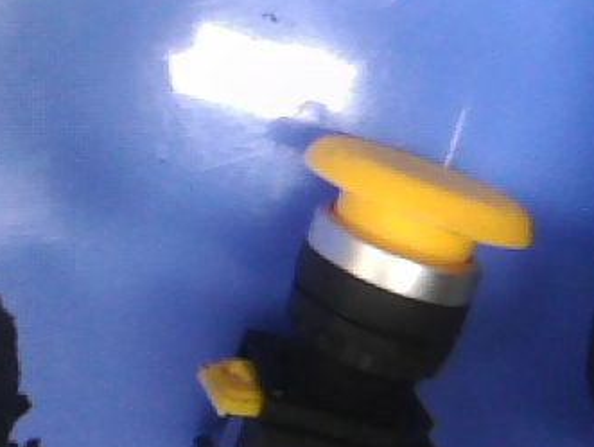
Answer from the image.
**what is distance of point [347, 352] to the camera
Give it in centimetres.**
Roughly 12.0 cm

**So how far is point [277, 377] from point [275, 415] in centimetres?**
Roughly 0.8 cm

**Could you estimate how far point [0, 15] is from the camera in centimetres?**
Roughly 14.1 cm

